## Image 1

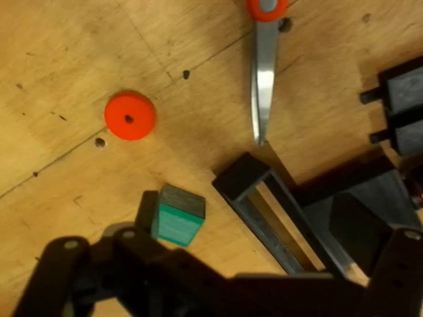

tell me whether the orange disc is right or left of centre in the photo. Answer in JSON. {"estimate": "left"}
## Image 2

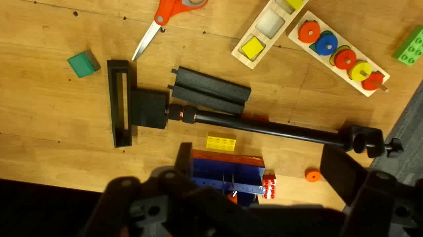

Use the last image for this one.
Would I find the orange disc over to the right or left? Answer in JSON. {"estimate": "right"}
